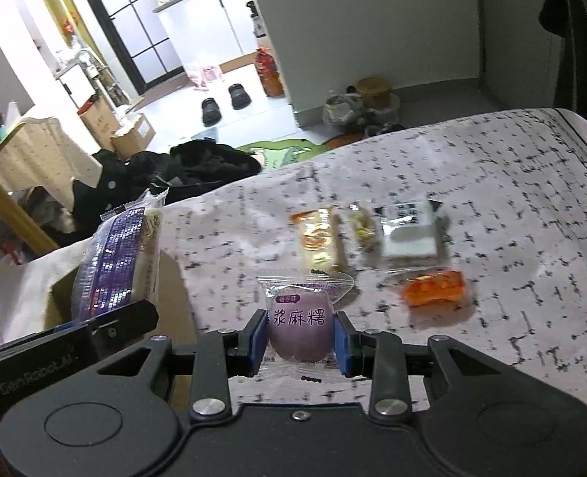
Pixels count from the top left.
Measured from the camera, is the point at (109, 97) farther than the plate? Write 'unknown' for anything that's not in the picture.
unknown
What is the direct line distance between the point at (492, 65) and the point at (536, 193) in mm?
1186
Where in the image can you see the soft round purple mochi packet? Write 'unknown' for anything that's not in the picture.
(300, 329)
